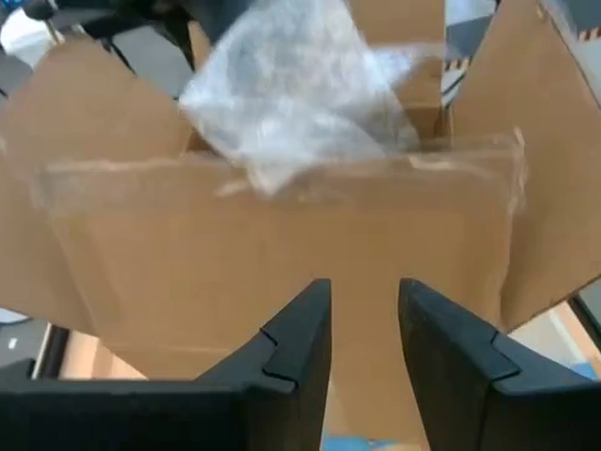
point column 569, row 327 depth from viewpoint ... 48.2 centimeters
real distance point column 525, row 340 to point column 516, row 417 ... 52.2 centimeters
point column 525, row 340 range from camera ... 48.8 centimeters
point column 516, row 417 distance from viewpoint ... 5.0 centimeters
camera-to-point column 417, row 356 distance ... 8.9 centimeters
